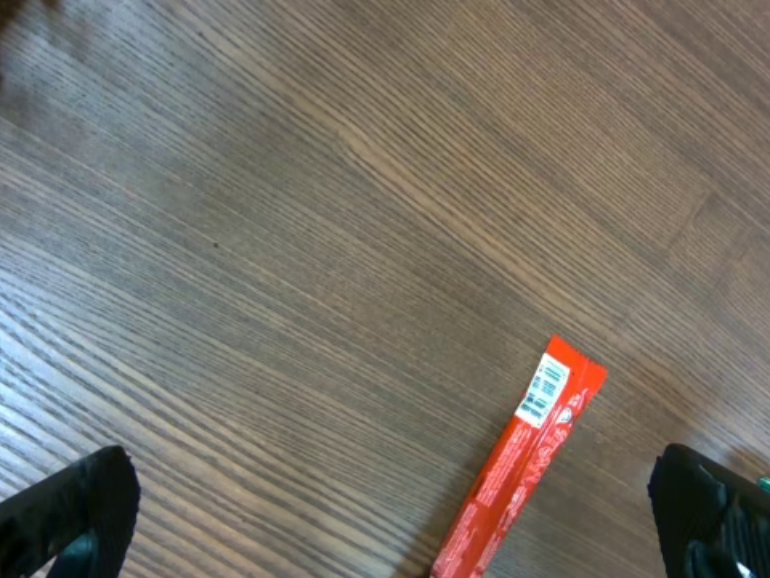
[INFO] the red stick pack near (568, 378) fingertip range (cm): 17.8
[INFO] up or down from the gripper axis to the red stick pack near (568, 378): down
